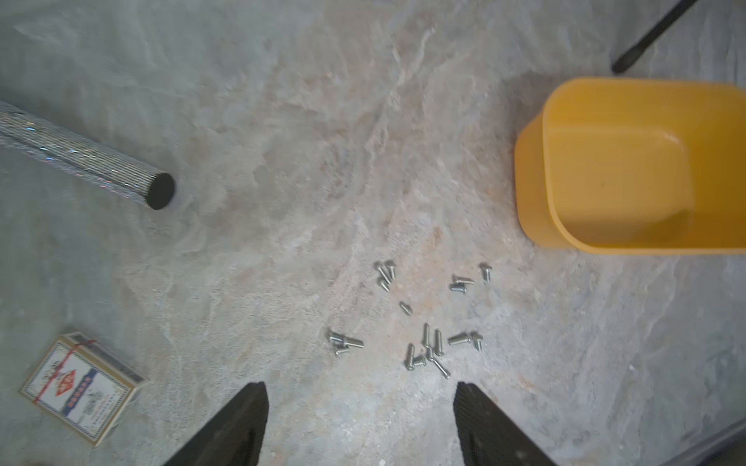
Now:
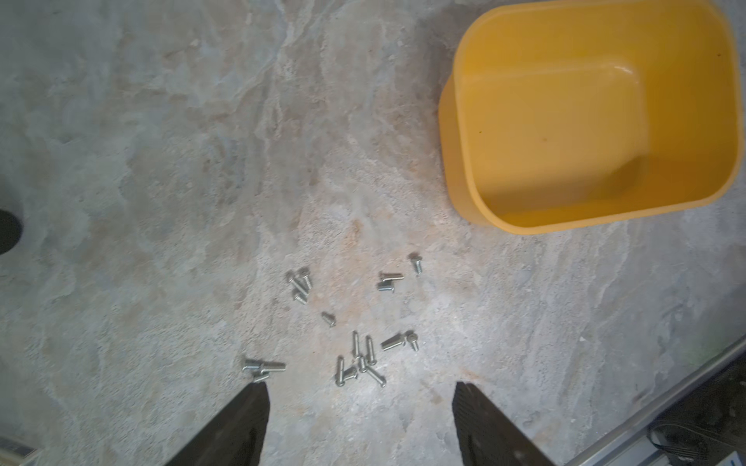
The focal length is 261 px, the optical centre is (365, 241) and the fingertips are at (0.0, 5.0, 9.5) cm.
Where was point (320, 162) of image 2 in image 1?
[413, 176]
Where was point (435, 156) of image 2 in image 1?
[508, 185]
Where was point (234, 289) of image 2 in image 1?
[330, 269]
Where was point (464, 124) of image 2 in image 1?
[548, 158]
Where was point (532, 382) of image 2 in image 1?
[583, 401]
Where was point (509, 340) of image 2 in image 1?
[563, 356]
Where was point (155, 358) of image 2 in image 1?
[255, 317]
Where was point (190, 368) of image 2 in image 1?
[282, 331]
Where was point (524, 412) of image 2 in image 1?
[574, 430]
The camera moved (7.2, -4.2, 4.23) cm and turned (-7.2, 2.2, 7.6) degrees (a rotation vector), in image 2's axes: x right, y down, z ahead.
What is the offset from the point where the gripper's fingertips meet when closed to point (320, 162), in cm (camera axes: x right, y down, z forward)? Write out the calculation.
Same point in image 1: (413, 176)
Lens distortion: small
With the camera's turn undone = (413, 176) rotated by (7.2, -2.2, -7.6) degrees = (393, 135)
Shift in x = 393 − 320 = 73 px
Pixels from centre = 393 − 365 = 28 px
Depth = (focal length × move right − pixels from centre × move ahead) ÷ shift = (261 × 7.2 − 28 × 4.23) ÷ 73 = (1879.2 − 118.44) ÷ 73 = 1760.76 ÷ 73 = 24.1 cm
Right of the camera ≈ -4.1 cm
Down from the camera ≈ -6.8 cm
Offset = (right, down, depth) − fingertips = (-4.1, -6.8, 24.1) − (0.0, 5.0, 9.5) = (-4.1, -11.8, 14.6) cm
Is that point where the fingertips would close? no
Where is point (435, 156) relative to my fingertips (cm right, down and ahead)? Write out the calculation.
Same point in image 1: (508, 185)
Lens distortion: small
With the camera's turn undone = (508, 185) rotated by (7.2, -2.2, -7.6) degrees = (490, 133)
Shift in x = 490 − 435 = 55 px
Pixels from centre = 490 − 365 = 125 px
Depth = (focal length × move right − pixels from centre × move ahead) ÷ shift = (261 × 7.2 − 125 × 4.23) ÷ 55 = (1879.2 − 528.75) ÷ 55 = 1350.45 ÷ 55 = 24.6 cm
Right of the camera ≈ 6.6 cm
Down from the camera ≈ -7.5 cm
Offset = (right, down, depth) − fingertips = (6.6, -7.5, 24.6) − (0.0, 5.0, 9.5) = (6.6, -12.5, 15.1) cm
Is that point where the fingertips would close? no
